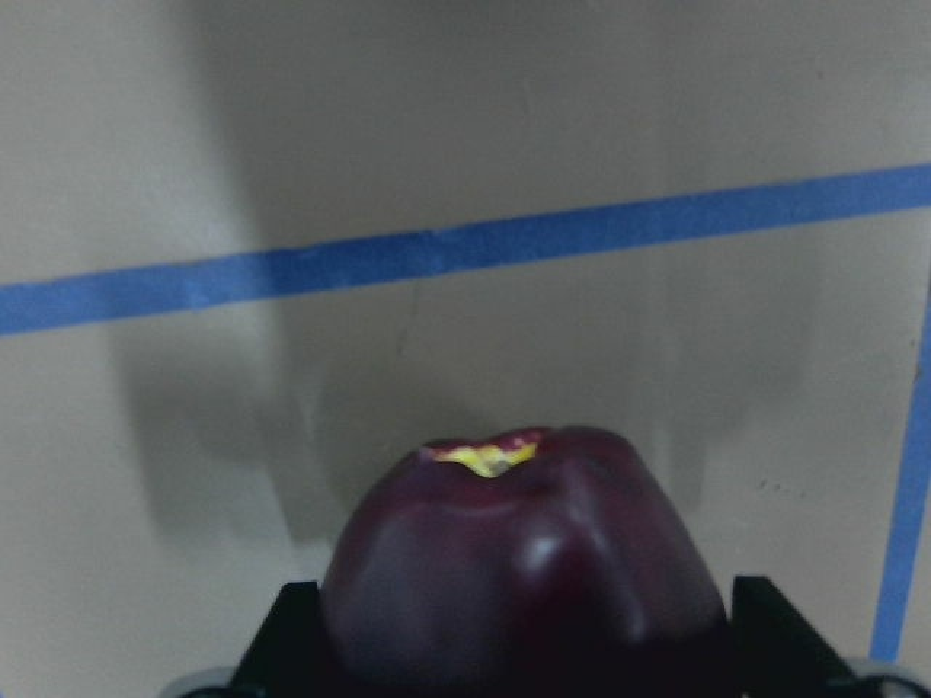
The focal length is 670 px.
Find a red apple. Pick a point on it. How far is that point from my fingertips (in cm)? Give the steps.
Where the fingertips would meet: pixel (521, 593), depth ~ 16.0 cm
Red apple: pixel (518, 563), depth ~ 13.4 cm
Forward = object depth - fingertip depth = 13.4 - 16.0 = -2.6 cm
Right of the fingertips ~ -0.3 cm
Down from the fingertips ~ -1.6 cm
Straight-line distance = sqrt(forward**2 + right**2 + down**2) = sqrt((-2.6)**2 + (-0.3)**2 + (-1.6)**2) = 3.1 cm
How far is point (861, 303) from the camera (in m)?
0.154
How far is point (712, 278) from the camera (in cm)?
14.5
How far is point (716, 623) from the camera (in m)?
0.148
